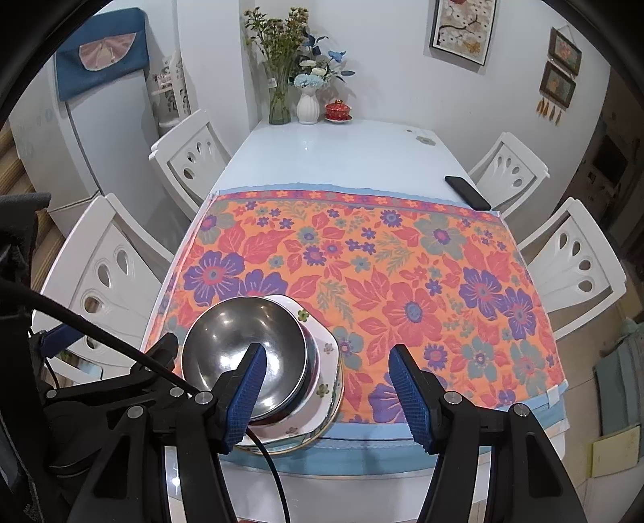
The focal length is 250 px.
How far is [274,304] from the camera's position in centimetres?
23.1

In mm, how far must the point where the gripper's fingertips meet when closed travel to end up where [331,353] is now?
161

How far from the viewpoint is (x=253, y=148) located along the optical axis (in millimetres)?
704

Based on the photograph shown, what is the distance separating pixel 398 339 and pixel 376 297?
0.250ft

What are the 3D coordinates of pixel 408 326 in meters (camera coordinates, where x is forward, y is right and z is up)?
(0.359, 0.129, -0.061)

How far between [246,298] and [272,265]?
0.616 ft

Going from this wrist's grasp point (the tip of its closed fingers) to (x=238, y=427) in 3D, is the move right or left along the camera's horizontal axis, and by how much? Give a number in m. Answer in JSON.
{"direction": "left", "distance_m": 0.032}

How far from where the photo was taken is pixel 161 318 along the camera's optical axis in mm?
348

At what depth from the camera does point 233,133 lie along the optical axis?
79.7 centimetres

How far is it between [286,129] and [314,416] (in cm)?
93.4

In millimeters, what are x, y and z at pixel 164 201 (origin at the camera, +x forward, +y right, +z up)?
(1073, -852, 449)

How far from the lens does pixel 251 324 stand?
229 millimetres

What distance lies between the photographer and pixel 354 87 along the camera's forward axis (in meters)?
0.785

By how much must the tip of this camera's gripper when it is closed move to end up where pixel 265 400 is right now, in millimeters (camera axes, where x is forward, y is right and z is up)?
(63, -51, -62)

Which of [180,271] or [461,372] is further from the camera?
[180,271]

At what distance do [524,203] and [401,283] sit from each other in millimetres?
680

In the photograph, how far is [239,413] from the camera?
3.16 inches

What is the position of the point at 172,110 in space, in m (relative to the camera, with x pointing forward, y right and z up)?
(0.772, -0.702, 0.810)

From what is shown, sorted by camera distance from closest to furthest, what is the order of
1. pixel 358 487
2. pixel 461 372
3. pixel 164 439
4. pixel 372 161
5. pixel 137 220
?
pixel 164 439 → pixel 358 487 → pixel 461 372 → pixel 372 161 → pixel 137 220

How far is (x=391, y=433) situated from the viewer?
0.269m

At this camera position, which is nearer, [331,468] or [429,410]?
[429,410]

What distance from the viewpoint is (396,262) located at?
16.83 inches

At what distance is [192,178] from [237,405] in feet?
2.352

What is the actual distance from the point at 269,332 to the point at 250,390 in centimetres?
13.1

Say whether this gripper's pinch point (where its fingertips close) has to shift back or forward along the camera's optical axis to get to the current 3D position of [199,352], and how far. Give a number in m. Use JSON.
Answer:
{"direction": "forward", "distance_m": 0.077}

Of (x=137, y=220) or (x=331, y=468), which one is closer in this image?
(x=331, y=468)

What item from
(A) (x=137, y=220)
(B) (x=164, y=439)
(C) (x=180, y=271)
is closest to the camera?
(B) (x=164, y=439)
